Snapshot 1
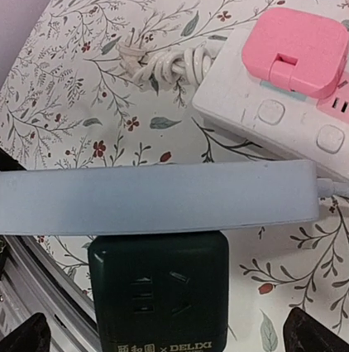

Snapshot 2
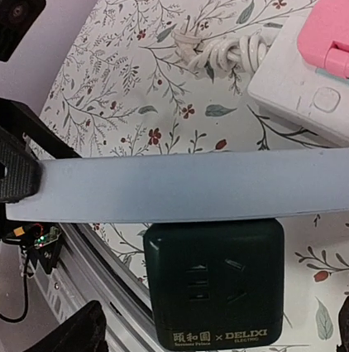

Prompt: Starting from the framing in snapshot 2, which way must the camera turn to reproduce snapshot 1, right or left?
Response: right

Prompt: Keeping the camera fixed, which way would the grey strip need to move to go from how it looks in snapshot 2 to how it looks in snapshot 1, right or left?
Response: left

